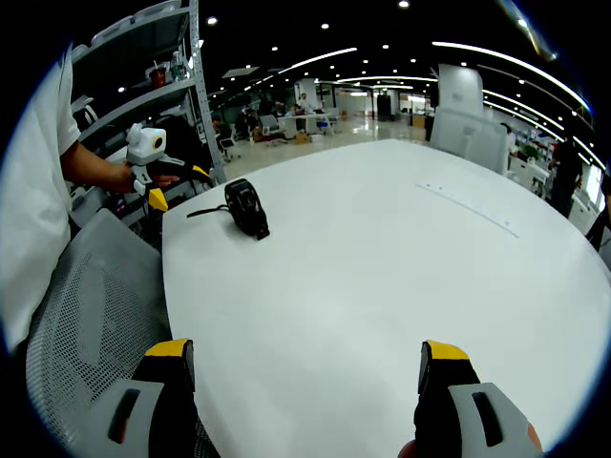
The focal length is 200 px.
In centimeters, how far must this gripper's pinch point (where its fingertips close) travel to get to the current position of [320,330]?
6.4

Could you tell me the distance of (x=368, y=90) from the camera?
4.891m

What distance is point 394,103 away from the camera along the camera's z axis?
477.6 cm

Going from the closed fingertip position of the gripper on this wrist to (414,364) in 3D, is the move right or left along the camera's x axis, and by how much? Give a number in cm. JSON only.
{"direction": "right", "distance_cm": 9.3}

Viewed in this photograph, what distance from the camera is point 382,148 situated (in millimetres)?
743

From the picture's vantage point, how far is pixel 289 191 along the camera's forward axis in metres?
0.475

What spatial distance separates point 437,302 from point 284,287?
0.583 ft

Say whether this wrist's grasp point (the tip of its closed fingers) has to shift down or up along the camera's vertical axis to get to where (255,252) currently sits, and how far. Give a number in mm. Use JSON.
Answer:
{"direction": "up", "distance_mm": 45}

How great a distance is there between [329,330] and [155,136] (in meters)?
0.416

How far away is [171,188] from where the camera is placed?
3.253 feet

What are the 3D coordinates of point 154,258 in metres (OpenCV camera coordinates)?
(-0.308, 0.034, 0.319)

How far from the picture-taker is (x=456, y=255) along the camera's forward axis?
0.750 feet

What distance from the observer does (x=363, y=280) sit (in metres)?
0.225

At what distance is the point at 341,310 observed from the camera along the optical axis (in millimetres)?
198

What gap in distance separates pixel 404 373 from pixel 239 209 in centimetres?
33.7

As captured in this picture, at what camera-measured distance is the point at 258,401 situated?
5.18 inches

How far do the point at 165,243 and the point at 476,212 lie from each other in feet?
2.185

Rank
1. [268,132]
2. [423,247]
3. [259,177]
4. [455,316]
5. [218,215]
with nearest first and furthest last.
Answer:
[455,316] → [423,247] → [218,215] → [259,177] → [268,132]

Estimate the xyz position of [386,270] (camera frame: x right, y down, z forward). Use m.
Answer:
(0.094, 0.035, 0.230)

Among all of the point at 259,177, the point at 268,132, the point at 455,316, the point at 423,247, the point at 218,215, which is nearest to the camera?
the point at 455,316

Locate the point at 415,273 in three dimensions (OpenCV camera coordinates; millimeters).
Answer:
(131, 39, 220)

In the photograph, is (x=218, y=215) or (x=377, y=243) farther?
(x=218, y=215)

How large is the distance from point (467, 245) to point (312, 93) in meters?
6.557

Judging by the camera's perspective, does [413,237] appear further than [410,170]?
No

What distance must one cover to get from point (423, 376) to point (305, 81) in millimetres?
6807

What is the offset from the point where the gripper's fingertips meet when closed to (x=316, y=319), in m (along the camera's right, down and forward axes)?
(0.004, 0.017, 0.068)

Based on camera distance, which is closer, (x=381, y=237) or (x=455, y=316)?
(x=455, y=316)
